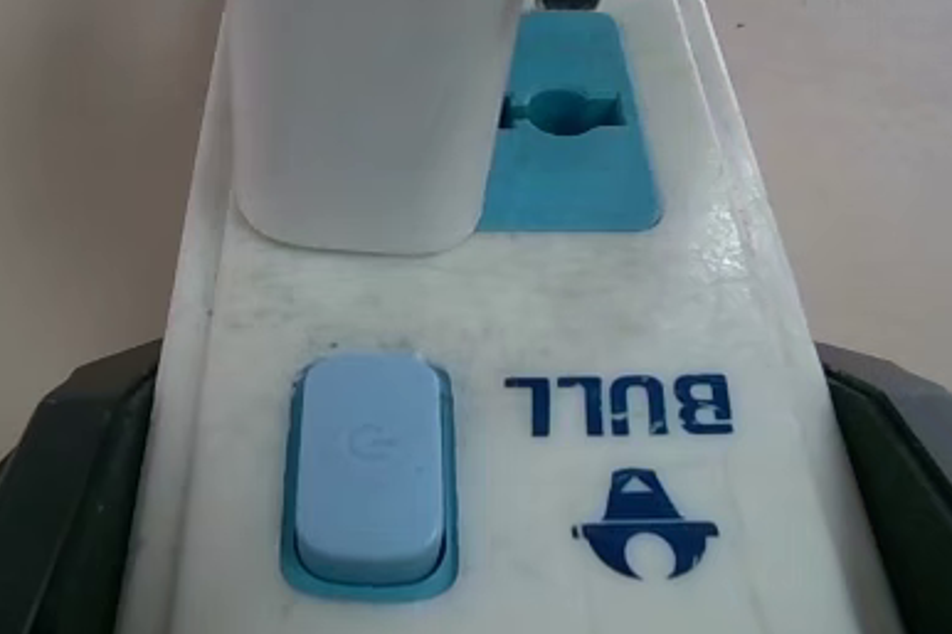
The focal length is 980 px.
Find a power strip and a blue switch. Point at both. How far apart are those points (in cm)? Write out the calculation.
Power strip: at (494, 514), depth ≈ 7.7 cm
Blue switch: at (368, 472), depth ≈ 7.6 cm
Gap across the image ≈ 1.1 cm
Depth gap = 7.7 − 7.6 = 0.1 cm
Distance = √(gap across the image² + depth gap²) = √(1.1² + 0.1²) = 1.1 cm
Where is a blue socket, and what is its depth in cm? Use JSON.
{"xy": [575, 154], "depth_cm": 10.1}
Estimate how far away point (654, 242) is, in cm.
9.4
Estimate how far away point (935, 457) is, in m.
0.073
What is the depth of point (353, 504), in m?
0.074
